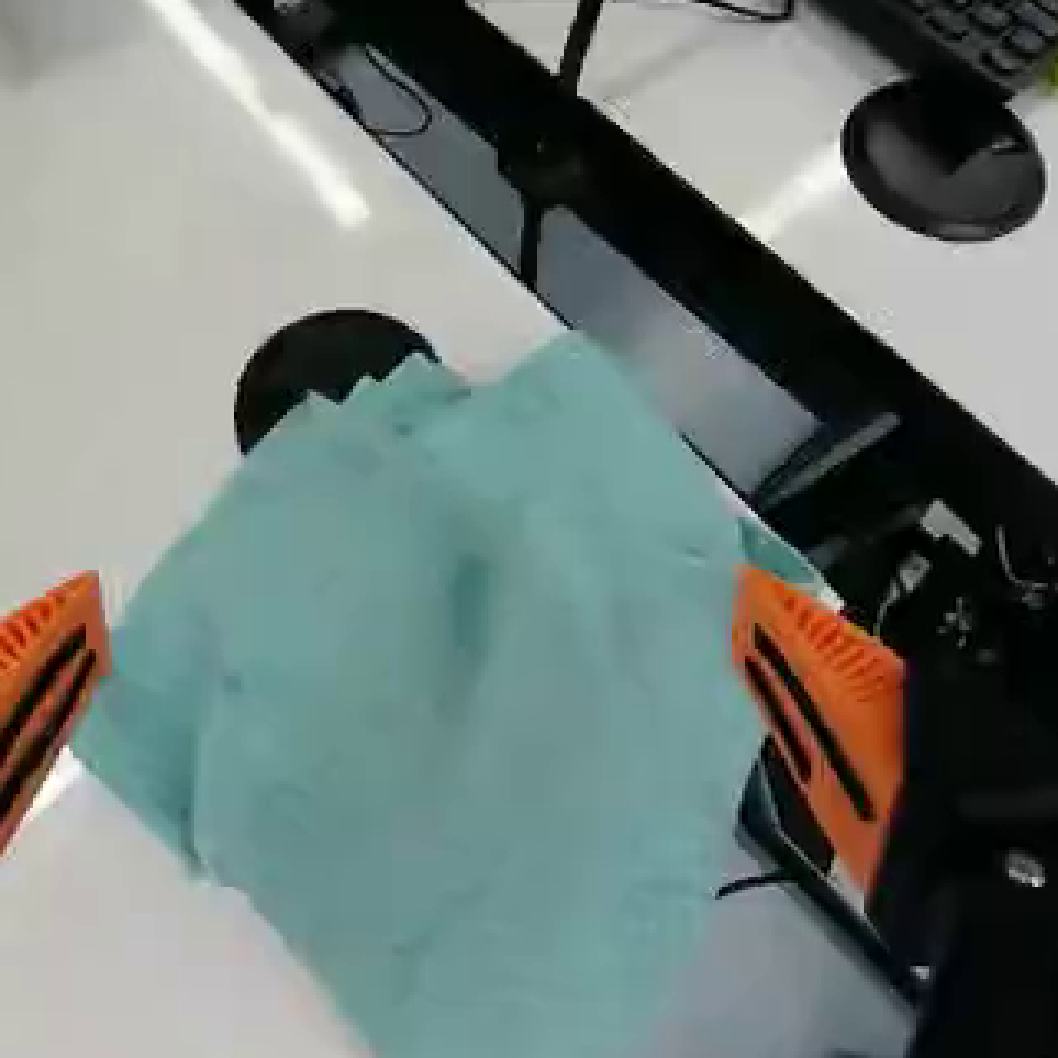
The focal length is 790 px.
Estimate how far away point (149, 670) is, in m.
0.281
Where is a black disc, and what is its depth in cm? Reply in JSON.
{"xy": [327, 370], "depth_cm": 33.3}
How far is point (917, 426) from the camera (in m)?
0.334
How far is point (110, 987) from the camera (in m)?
0.257
